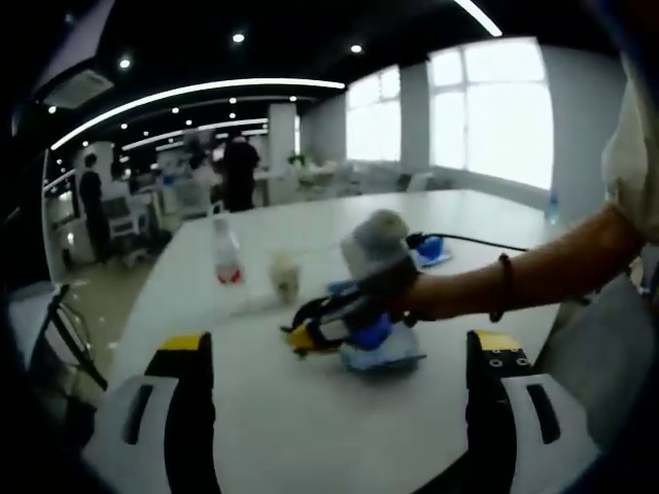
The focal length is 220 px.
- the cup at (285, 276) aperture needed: 1.9 inches
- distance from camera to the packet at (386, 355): 10.6 inches
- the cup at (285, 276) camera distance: 14.1 inches
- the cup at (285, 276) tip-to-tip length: 3.7 inches
